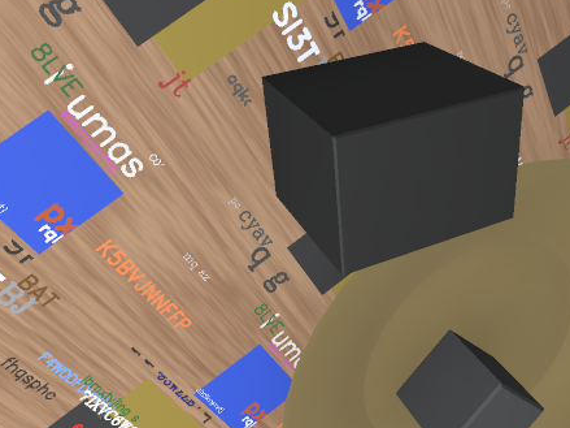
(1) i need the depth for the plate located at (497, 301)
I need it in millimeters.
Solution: 373 millimeters
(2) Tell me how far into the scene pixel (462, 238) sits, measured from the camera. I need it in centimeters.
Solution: 33.2 centimeters
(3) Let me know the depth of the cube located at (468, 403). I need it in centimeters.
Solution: 33.7 centimeters
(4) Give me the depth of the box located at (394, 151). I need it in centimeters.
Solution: 21.6 centimeters
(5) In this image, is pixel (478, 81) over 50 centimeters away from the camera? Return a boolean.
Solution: false
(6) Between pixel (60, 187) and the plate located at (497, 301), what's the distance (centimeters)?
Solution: 24.8 centimeters
